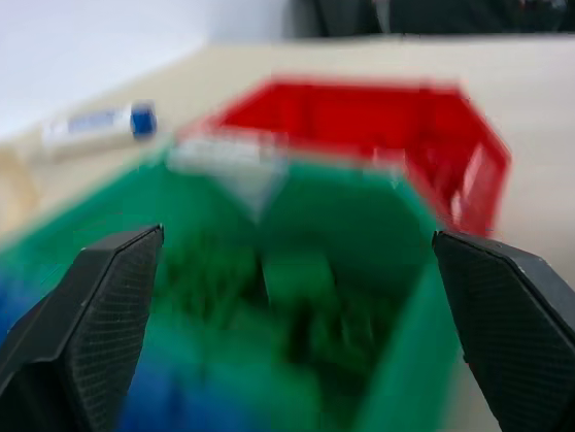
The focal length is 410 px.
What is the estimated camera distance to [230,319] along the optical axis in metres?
0.20

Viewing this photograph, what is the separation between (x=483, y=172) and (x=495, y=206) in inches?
0.93

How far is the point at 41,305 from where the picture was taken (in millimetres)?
61

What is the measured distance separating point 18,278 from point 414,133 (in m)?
0.26

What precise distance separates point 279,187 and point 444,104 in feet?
0.47

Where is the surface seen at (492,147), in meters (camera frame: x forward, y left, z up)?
(0.265, -0.131, 0.044)

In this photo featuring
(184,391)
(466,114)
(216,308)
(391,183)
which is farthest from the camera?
(466,114)

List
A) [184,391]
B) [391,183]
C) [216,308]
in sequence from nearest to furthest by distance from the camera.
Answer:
[184,391], [391,183], [216,308]

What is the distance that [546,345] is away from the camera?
6.3 centimetres

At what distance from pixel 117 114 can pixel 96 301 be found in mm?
456

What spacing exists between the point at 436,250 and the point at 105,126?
1.471ft

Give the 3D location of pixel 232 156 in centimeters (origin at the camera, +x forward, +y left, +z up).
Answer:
(21.3, 2.9, 3.2)

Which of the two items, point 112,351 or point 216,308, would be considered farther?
point 216,308

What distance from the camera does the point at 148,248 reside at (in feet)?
0.30

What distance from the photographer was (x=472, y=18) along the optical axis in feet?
2.96

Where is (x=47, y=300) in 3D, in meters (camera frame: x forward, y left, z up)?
(0.062, 0.038, -0.013)

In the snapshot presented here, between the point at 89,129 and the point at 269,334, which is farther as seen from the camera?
the point at 89,129

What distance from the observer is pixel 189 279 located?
0.23m

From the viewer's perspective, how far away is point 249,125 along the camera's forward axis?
312mm

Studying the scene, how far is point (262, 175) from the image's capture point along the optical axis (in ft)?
0.67

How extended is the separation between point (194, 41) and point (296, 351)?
29.08 inches

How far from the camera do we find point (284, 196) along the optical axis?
205mm
